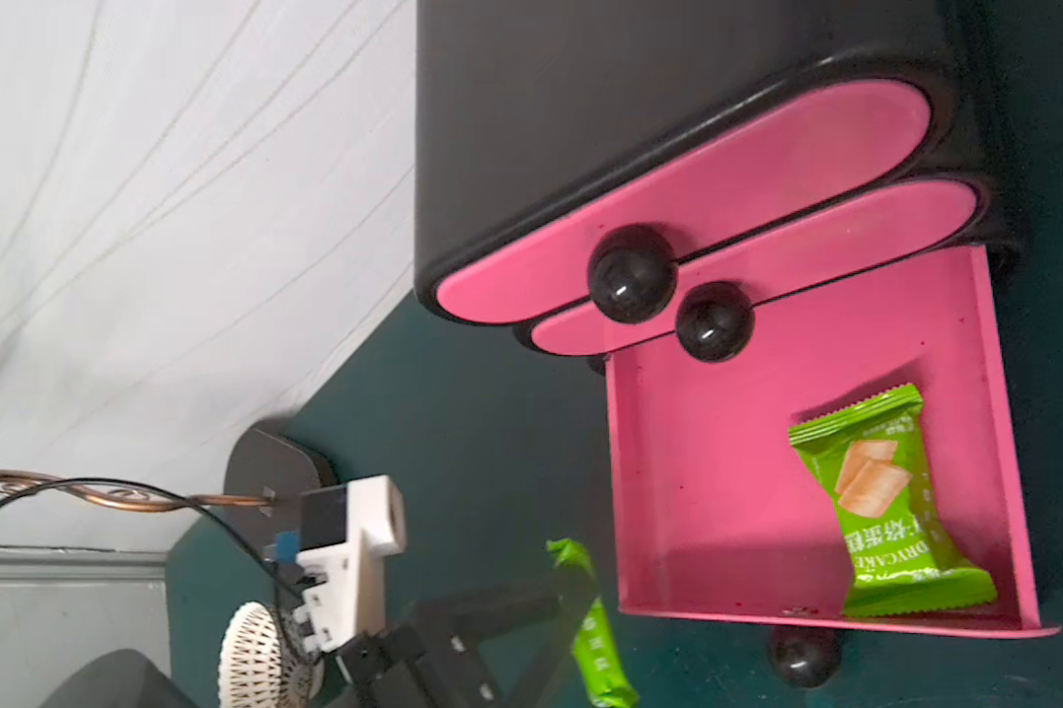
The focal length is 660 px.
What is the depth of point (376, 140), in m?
0.486
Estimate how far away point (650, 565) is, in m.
0.360
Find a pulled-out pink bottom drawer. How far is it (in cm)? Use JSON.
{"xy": [729, 541], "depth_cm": 33.8}
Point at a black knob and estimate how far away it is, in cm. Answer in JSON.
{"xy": [631, 270], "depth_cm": 22.4}
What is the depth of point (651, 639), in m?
0.369
